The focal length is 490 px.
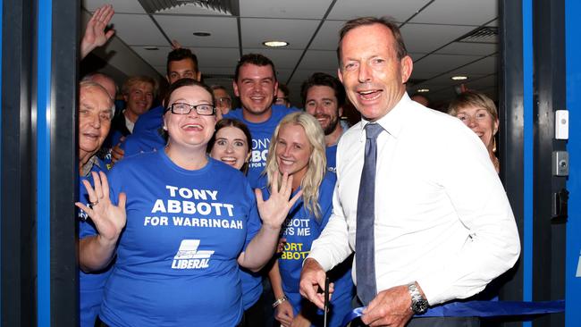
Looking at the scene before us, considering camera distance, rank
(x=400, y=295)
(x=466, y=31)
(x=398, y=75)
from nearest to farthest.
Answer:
(x=400, y=295), (x=398, y=75), (x=466, y=31)

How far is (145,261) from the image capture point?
1710 millimetres

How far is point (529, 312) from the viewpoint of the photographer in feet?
5.17

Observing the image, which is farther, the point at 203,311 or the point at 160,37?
the point at 160,37

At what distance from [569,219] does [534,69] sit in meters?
0.52

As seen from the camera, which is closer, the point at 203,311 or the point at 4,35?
the point at 4,35

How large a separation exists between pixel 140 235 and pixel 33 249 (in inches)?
13.6

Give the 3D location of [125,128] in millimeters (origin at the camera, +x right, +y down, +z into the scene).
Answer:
(-1400, -300, 4129)

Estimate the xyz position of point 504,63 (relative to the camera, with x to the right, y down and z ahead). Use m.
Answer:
(0.71, -0.33, 1.61)

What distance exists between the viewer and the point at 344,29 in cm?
165

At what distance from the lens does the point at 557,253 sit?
1617mm

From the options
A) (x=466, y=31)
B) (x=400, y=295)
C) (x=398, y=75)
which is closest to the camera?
(x=400, y=295)

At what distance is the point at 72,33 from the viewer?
1447mm

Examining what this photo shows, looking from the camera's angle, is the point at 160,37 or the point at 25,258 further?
the point at 160,37

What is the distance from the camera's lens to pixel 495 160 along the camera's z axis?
2.43 metres

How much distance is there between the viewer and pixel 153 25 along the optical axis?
5.00m

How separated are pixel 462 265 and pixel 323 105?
2.23 m

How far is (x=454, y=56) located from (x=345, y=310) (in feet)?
17.0

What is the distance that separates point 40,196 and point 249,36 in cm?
433

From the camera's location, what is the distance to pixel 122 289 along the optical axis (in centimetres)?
172

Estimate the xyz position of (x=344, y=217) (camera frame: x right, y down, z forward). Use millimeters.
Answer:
(206, 206, 1849)

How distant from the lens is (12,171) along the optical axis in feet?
4.59

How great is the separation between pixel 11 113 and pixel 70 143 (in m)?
0.18
